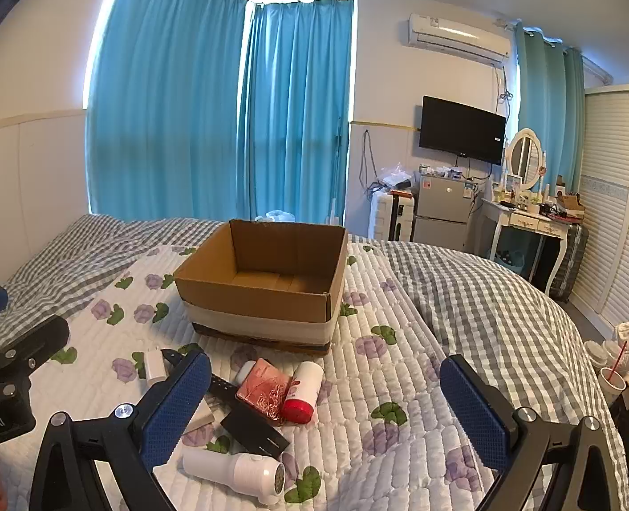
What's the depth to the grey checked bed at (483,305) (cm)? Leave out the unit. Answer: 33.8
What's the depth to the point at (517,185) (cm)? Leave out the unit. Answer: 170.1
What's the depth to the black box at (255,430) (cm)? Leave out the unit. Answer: 23.1
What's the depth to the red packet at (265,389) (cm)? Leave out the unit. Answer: 29.3
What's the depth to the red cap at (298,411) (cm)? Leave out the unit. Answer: 26.2
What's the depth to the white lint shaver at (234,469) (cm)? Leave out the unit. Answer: 17.5
